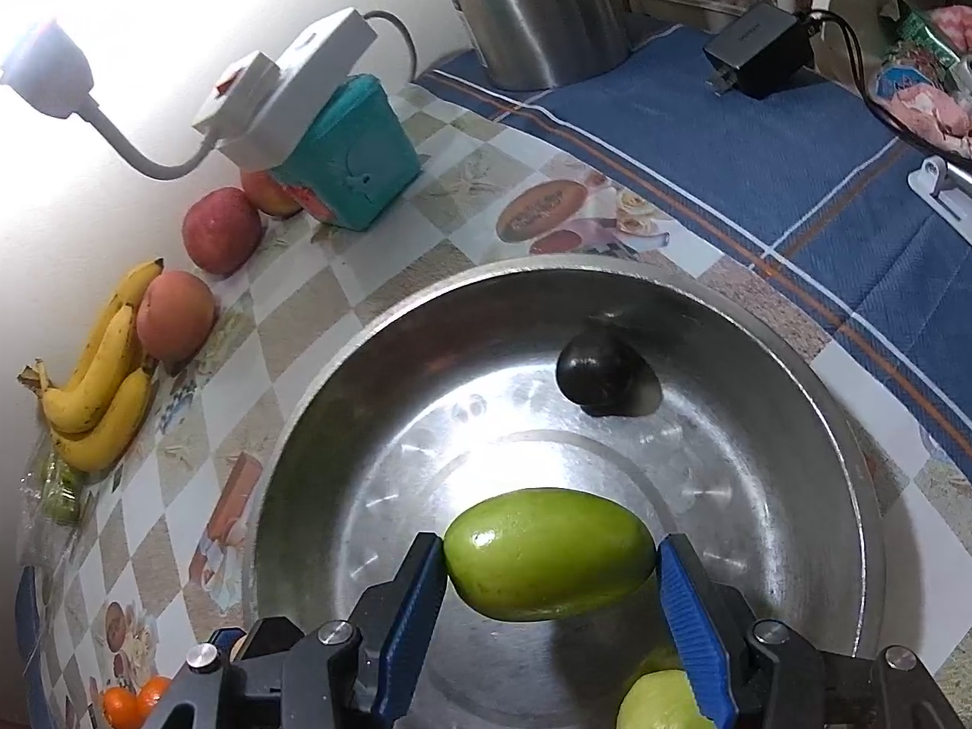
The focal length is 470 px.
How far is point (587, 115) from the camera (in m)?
0.257
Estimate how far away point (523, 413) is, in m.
0.189
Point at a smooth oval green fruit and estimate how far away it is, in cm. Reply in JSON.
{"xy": [530, 554], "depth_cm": 10.5}
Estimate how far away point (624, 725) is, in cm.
11.3
